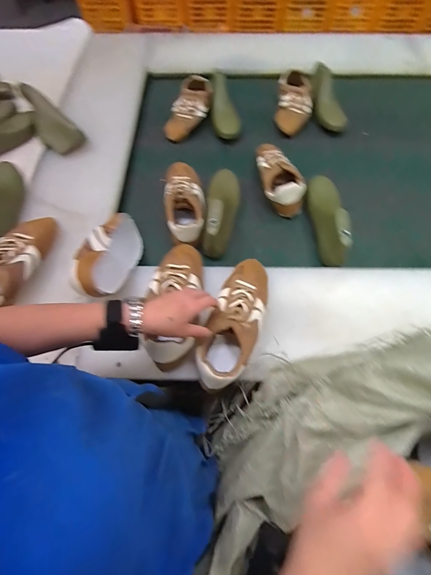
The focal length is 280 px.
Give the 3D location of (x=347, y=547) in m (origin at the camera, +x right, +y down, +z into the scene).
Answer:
(0.107, 0.210, 0.232)

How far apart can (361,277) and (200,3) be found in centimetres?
255.8

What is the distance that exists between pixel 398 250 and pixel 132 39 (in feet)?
4.065

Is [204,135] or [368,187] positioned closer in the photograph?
[368,187]

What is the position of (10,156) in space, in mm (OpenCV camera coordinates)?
(-531, -340, 738)

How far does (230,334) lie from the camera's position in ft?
1.735

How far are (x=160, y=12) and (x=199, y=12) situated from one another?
0.290 meters

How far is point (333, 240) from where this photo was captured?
25.54 inches

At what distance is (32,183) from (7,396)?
0.757 m

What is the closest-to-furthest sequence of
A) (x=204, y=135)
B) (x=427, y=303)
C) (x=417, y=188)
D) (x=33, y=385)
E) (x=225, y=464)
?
1. (x=33, y=385)
2. (x=225, y=464)
3. (x=427, y=303)
4. (x=417, y=188)
5. (x=204, y=135)

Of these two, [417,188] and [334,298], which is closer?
[334,298]

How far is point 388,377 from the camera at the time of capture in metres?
0.324

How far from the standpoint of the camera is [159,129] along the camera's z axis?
88.2 cm

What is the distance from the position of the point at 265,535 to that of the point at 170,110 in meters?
1.041

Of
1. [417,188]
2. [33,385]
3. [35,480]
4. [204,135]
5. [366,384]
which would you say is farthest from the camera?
[204,135]

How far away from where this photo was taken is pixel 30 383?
0.695 feet

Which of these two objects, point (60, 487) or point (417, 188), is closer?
point (60, 487)

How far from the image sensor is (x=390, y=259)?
82.0cm

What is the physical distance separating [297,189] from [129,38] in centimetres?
98.5

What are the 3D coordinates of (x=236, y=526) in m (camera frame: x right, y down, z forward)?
(0.029, 0.340, 0.407)

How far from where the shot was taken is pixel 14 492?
16.5 cm

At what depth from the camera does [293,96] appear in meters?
0.922

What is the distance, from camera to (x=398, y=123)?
3.309 ft
